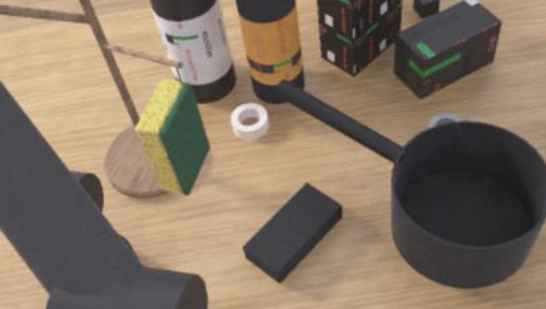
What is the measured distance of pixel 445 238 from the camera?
78.2 centimetres

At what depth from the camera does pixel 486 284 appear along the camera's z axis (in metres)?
0.74

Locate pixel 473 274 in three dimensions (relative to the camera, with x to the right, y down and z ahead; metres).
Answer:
(0.218, 0.130, 0.715)

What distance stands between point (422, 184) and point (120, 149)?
408mm

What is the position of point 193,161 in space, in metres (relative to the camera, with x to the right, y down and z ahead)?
(-0.080, 0.007, 0.666)

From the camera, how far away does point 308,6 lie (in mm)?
1070

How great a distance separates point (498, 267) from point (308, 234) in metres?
0.21

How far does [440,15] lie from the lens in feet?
2.99

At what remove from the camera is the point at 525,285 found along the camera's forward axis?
2.425ft

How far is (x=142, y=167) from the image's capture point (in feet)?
2.91

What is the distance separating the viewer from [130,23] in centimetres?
109.4

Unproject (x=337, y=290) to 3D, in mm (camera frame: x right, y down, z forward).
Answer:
(75, 158, 761)

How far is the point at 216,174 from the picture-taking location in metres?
0.88

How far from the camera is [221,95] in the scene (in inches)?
37.87
